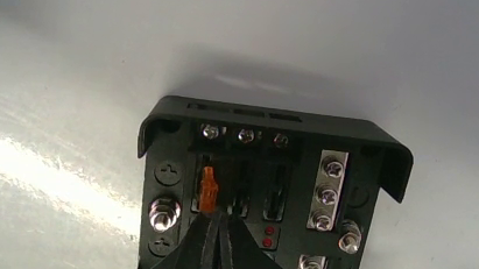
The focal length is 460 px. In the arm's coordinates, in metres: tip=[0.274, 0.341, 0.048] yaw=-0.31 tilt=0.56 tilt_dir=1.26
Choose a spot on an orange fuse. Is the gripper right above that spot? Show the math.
Orange fuse: pixel (209, 186)
Where the gripper would land: (211, 209)
Error right in the picture ≈ -0.001 m
Error up in the picture ≈ 0.008 m
Picture right, in the arm's axes = (cos(yaw), sin(yaw)) = (cos(-0.31), sin(-0.31)) = (0.952, -0.305)
Picture up, in the arm's axes = (-sin(yaw), cos(yaw)) = (0.305, 0.952)
Move = error right × picture right + error up × picture up = -0.001 × (0.952, -0.305) + 0.008 × (0.305, 0.952) = (0.001, 0.008) m
Target = tip + move = (0.274, 0.341) + (0.001, 0.008) = (0.275, 0.349) m
Length of the move = √(0.001² + 0.008²) = 0.008 m
Lined up (within 0.02 m)? 0.008 < 0.02, so yes
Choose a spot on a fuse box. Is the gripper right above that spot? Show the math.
Fuse box: pixel (372, 153)
Where the gripper would land: (211, 209)
Error right in the picture ≈ 0.056 m
Error up in the picture ≈ 0.018 m
Picture right, in the arm's axes = (cos(yaw), sin(yaw)) = (cos(-0.31), sin(-0.31)) = (0.952, -0.305)
Picture up, in the arm's axes = (-sin(yaw), cos(yaw)) = (0.305, 0.952)
Move = error right × picture right + error up × picture up = 0.056 × (0.952, -0.305) + 0.018 × (0.305, 0.952) = (0.059, 0.000) m
Target = tip + move = (0.274, 0.341) + (0.059, 0.000) = (0.333, 0.341) m
Length of the move = √(0.059² + 0.000²) = 0.059 m
Lined up (within 0.02 m)? 0.059 ≥ 0.02, so no
